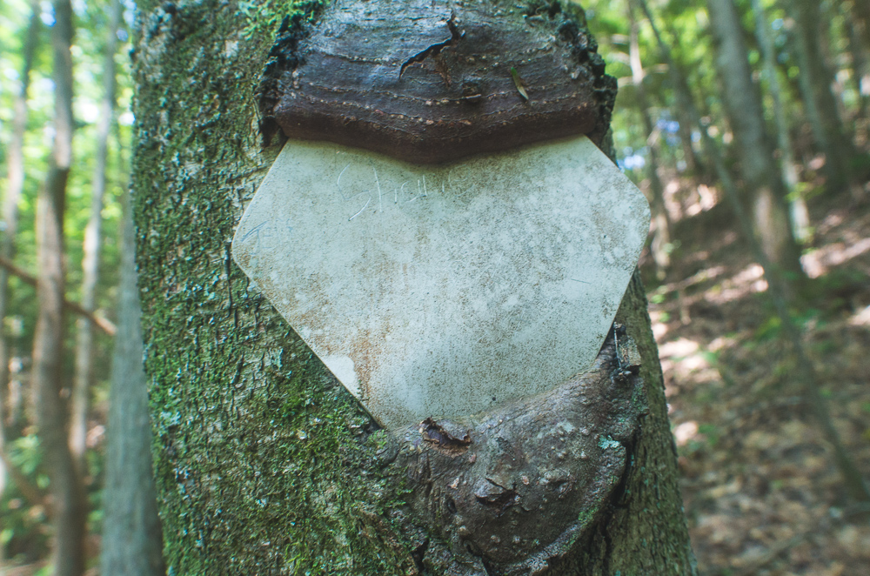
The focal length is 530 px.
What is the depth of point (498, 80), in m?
0.277
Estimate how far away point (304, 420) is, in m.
0.272
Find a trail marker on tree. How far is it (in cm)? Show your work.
Pixel: (445, 268)
Edge pixels: (236, 261), (632, 268)
Size in the image = √((632 − 236)² + (268 − 261)²) = 396 px
Real size ≈ 21.0 cm
Depth = focal length × real size ÷ size in the image = 530 × 21.0 ÷ 396 = 28.1 cm
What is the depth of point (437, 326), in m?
0.278
